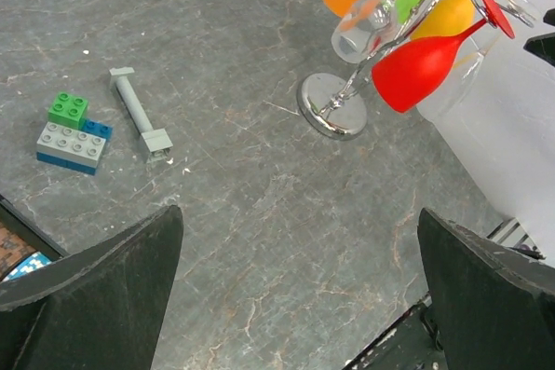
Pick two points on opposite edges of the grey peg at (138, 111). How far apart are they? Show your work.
True size ~ 13.8 cm
Edges: (117, 69), (162, 159)
Size in pixels = sqrt((162 - 117)**2 + (159 - 69)**2) = 101 px
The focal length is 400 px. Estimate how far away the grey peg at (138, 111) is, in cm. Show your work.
Depth = focal length * true size / size in pixels = 400 * 13.8 / 101 = 54.7 cm
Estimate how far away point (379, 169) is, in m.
0.749
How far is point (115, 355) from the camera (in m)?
0.095
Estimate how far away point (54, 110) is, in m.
0.446
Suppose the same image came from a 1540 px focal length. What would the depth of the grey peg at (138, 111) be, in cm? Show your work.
Depth = focal length * true size / size in pixels = 1540 * 13.8 / 101 = 210.4 cm
